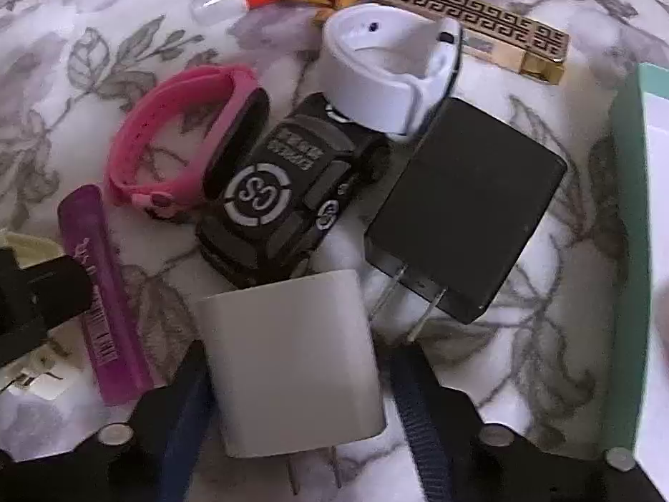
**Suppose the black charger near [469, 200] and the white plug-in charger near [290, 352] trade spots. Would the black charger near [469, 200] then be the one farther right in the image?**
no

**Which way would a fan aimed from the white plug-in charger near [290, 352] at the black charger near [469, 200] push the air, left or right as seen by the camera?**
right

